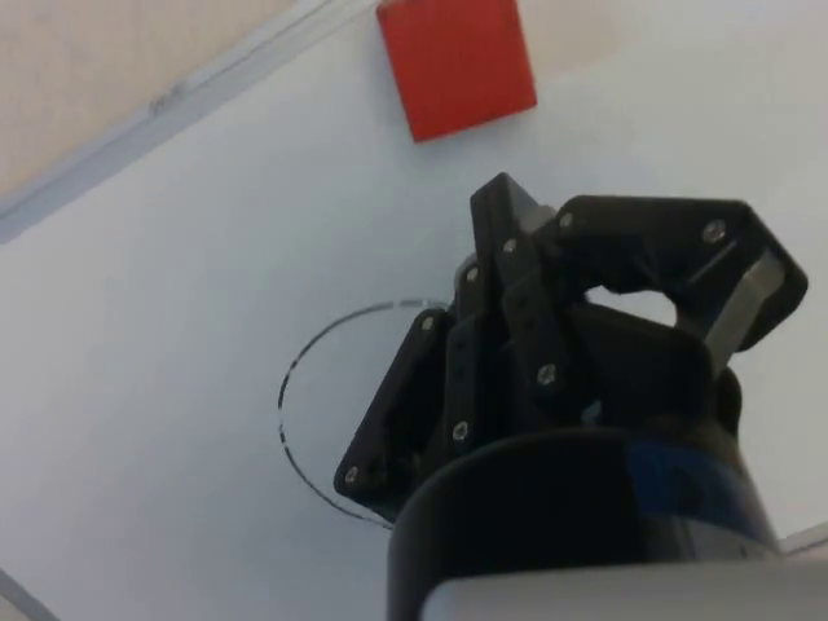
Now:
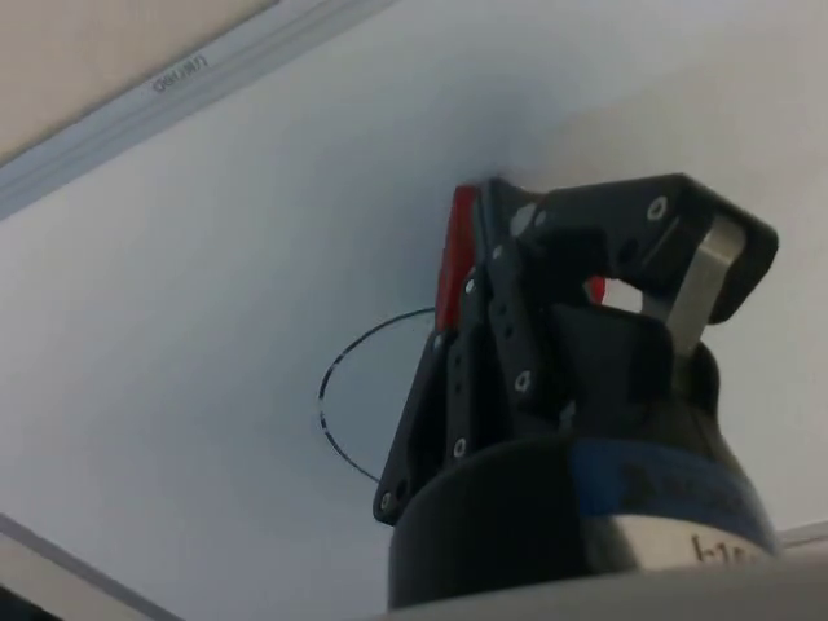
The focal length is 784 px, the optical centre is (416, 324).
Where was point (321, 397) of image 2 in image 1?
[280, 407]
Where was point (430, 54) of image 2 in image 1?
[360, 79]
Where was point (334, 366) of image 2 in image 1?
[291, 372]
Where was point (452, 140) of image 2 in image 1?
[381, 150]
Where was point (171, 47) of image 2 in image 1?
[166, 76]
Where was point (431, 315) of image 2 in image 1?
[372, 315]
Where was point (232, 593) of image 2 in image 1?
out of view
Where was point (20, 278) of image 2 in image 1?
[27, 285]
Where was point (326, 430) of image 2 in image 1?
[285, 444]
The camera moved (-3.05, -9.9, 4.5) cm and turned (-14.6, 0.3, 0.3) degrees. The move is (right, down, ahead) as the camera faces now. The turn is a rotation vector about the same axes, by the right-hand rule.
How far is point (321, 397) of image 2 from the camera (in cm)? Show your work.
In image 1: (280, 407)
Lens distortion: small
With the camera's turn undone = (280, 407) rotated by (14.6, -0.3, -0.3) degrees = (275, 207)
Disparity in y = 207 - 397 = -190 px
Pixels from centre = 207 - 324 = -117 px
Depth = (focal length * move down - pixels from centre * move ahead) / disparity = (784 * (-9.9) - (-117) * 4.5) / (-190) = (-7761.6 - (-526.5)) / (-190) = -7235.1 / (-190) = 38.1 cm
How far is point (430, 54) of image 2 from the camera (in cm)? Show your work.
In image 1: (360, 79)
Lens distortion: small
With the camera's turn undone = (360, 79) rotated by (14.6, -0.3, -0.3) degrees = (347, -165)
Disparity in y = -165 - 54 = -219 px
Pixels from centre = -165 - 324 = -489 px
Depth = (focal length * move down - pixels from centre * move ahead) / disparity = (784 * (-9.9) - (-489) * 4.5) / (-219) = (-7761.6 - (-2200.5)) / (-219) = -5561.1 / (-219) = 25.4 cm
